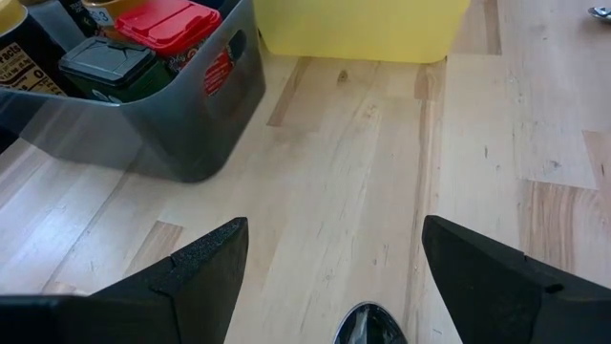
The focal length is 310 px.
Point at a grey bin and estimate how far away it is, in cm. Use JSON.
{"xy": [166, 135], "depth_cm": 18.0}
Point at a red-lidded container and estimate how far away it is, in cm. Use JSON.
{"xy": [170, 25], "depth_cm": 18.3}
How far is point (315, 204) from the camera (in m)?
0.197
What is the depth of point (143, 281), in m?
0.063
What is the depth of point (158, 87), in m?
0.181
